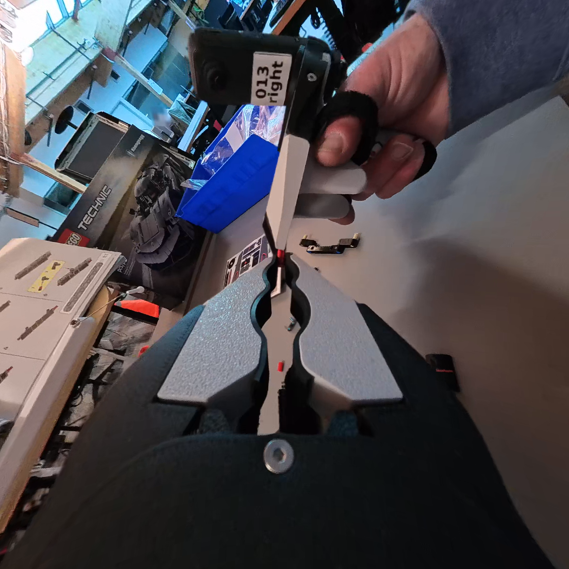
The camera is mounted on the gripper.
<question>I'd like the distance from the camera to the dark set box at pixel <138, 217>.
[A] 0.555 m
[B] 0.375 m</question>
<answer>A</answer>
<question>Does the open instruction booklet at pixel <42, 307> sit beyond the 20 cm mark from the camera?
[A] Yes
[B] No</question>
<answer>A</answer>
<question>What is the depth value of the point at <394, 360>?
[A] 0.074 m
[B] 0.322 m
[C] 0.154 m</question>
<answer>A</answer>
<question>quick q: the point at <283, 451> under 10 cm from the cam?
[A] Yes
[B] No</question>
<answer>A</answer>
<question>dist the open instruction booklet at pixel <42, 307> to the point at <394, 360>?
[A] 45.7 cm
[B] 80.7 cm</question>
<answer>A</answer>
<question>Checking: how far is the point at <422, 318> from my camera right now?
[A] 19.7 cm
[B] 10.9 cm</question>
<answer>A</answer>
